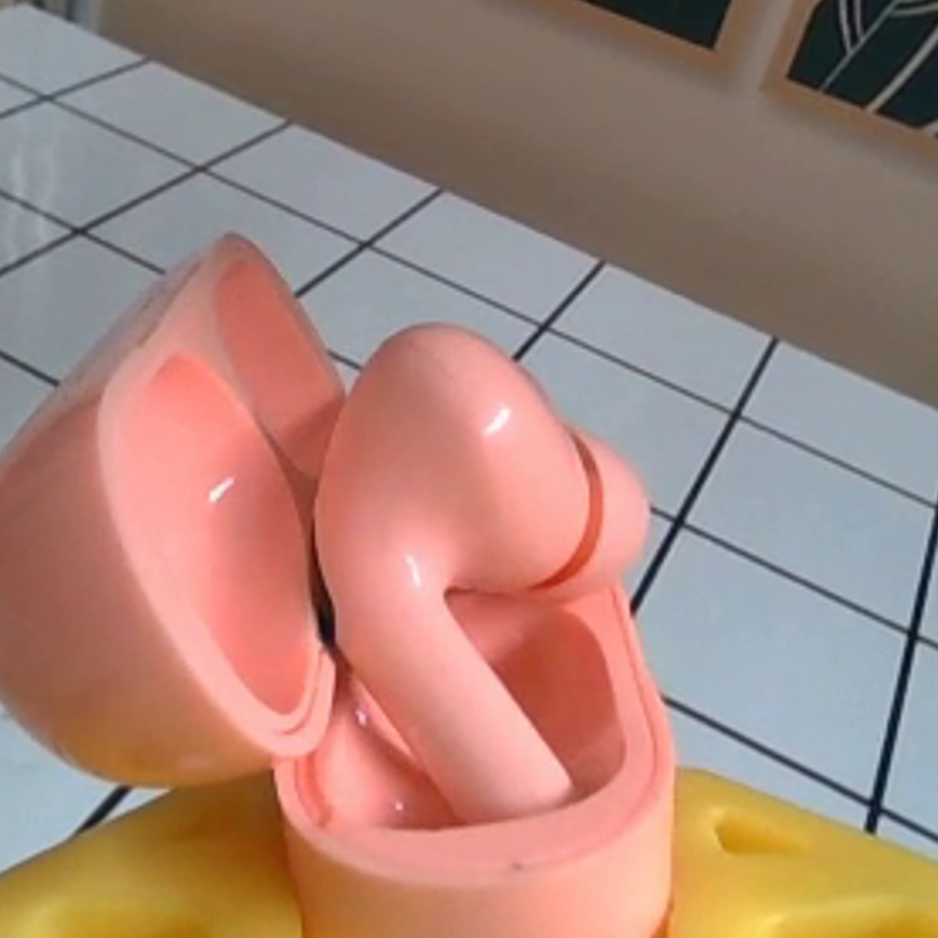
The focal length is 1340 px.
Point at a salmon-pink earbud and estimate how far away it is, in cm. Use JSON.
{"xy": [458, 485], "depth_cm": 7.8}
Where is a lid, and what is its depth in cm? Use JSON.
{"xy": [133, 550], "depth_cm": 6.8}
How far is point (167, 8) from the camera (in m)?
0.849
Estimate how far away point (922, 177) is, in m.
0.710
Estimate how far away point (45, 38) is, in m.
0.790
